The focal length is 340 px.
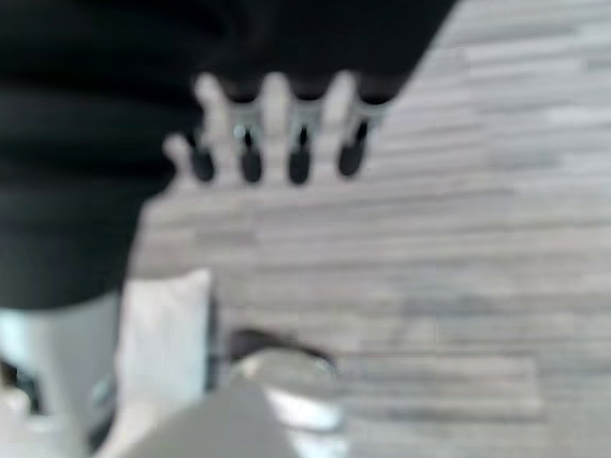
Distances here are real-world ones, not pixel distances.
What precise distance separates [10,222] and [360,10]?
84 millimetres

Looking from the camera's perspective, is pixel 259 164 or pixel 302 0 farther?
pixel 259 164

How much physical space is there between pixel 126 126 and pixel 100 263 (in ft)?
0.128

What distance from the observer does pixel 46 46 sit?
49 mm

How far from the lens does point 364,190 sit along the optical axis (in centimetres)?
58.4

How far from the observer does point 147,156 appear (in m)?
0.070

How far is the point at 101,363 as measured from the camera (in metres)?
0.119

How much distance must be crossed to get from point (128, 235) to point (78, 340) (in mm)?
37

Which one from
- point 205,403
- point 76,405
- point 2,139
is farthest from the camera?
point 205,403

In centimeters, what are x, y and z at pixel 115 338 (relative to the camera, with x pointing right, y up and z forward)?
(-7.6, -4.4, 13.0)

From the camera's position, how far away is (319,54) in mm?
78

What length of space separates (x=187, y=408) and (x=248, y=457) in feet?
0.125

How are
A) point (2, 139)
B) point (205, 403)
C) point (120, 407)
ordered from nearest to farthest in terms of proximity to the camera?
1. point (2, 139)
2. point (205, 403)
3. point (120, 407)

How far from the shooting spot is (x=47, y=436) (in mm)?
143

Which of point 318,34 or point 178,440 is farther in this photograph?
point 178,440

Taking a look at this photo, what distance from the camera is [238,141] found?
5.28 inches

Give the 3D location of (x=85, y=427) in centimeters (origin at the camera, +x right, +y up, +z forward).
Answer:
(-10.1, -9.1, 14.7)

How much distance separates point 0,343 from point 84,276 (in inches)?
1.28

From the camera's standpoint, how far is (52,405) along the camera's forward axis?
0.338ft

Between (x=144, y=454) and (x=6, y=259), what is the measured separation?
0.106 meters

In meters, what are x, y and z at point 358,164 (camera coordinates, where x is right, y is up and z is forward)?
(0.022, 0.027, 0.143)

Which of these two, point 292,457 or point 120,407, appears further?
point 120,407

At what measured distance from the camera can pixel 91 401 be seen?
0.457 ft
